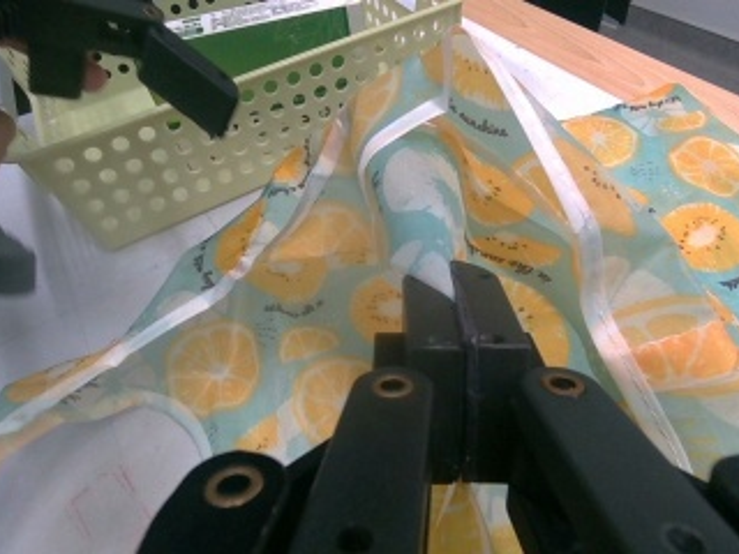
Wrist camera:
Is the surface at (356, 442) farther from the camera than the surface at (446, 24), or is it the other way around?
The surface at (446, 24), it's more distant.

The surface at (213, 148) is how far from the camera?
31.2 centimeters from the camera.

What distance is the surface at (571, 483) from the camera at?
Roughly 5.5 centimeters from the viewpoint.

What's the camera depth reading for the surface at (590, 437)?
6.0 centimeters.

